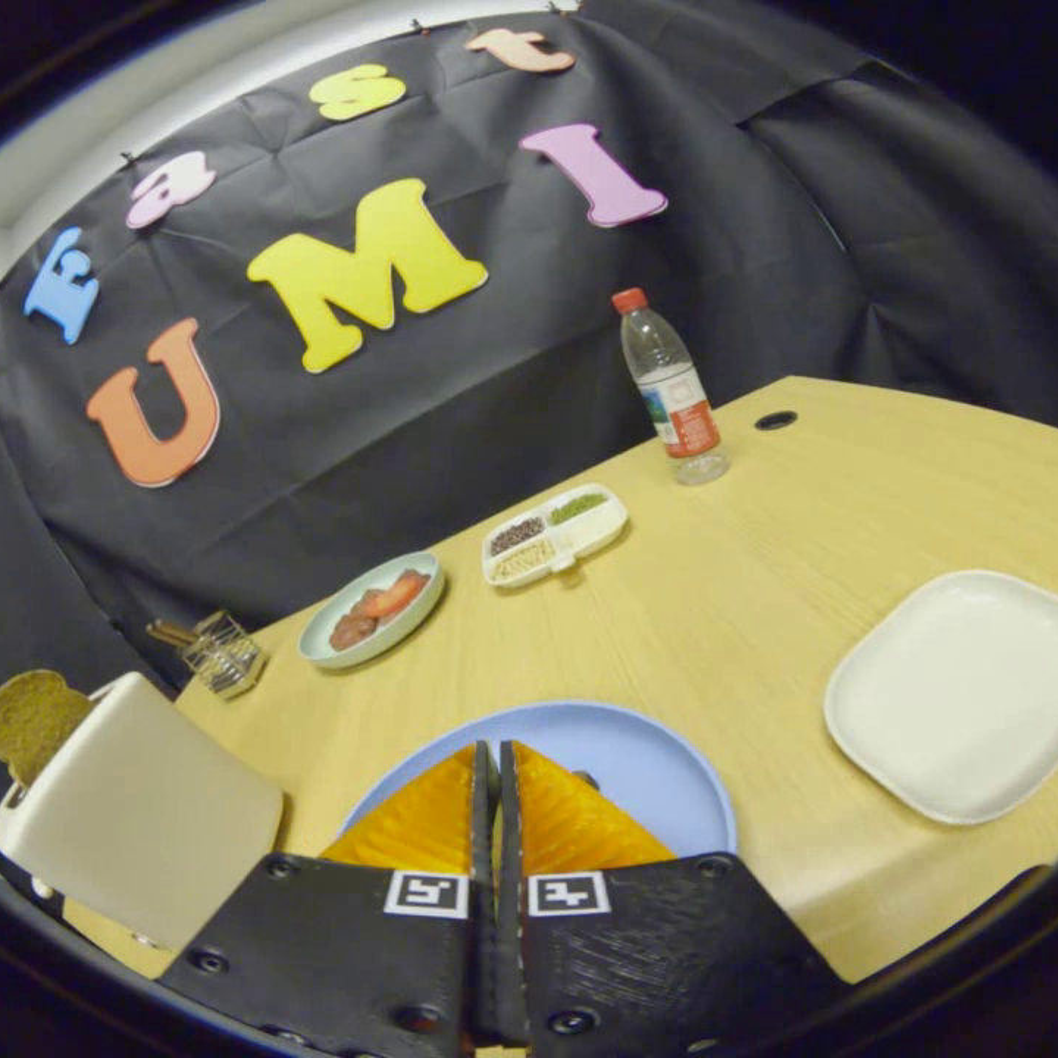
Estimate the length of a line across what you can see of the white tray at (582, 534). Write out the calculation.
Real size ≈ 16.7 cm
Opposite edges: (482, 565), (623, 506)
Size in the image = √((623 - 482)² + (565 - 506)²) = 153 px
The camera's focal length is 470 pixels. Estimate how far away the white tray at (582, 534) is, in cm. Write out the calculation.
Depth = focal length × real size / size in the image = 470 × 16.7 / 153 = 51.3 cm
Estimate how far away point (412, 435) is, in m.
0.758
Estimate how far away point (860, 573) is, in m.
0.247
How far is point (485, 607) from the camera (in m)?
0.456
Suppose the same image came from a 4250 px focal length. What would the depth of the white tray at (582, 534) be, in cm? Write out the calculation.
Depth = focal length × real size / size in the image = 4250 × 16.7 / 153 = 463.9 cm
